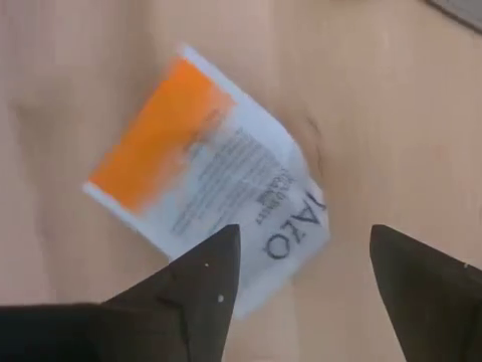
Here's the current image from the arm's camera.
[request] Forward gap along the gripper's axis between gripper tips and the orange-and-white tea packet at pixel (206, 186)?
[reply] The orange-and-white tea packet at pixel (206, 186) is 1.9cm ahead.
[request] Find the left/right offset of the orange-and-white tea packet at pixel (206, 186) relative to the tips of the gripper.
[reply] Probably 3.8cm left.
